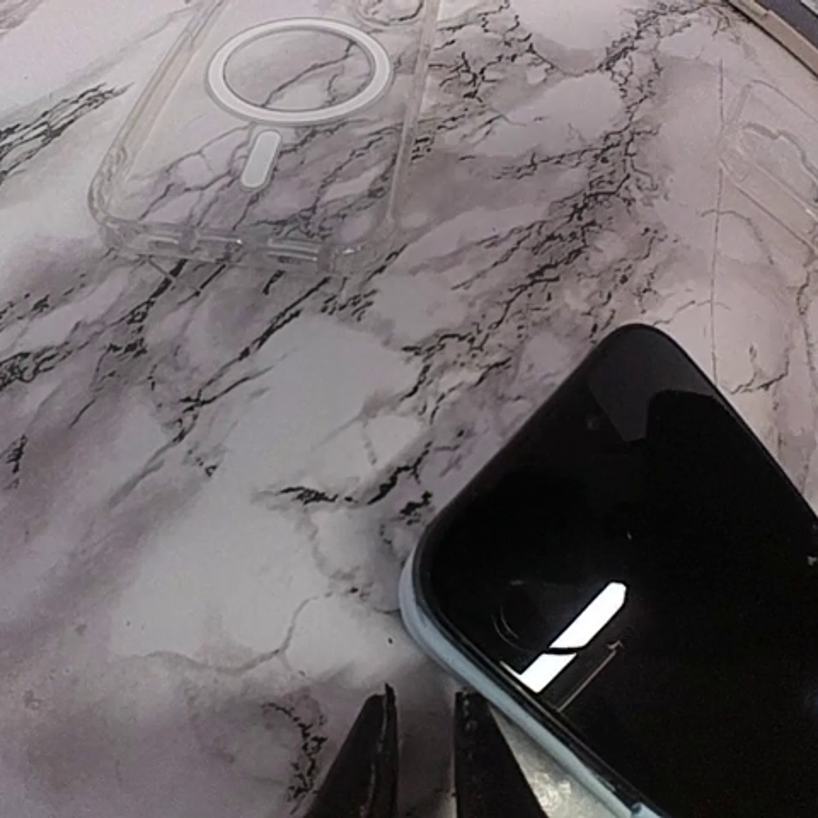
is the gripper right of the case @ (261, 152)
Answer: yes
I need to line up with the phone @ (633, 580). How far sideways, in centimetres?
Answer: 3.6 centimetres right
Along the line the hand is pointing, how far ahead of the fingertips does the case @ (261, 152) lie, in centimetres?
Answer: approximately 8.9 centimetres
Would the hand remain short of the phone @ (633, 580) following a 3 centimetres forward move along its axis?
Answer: no
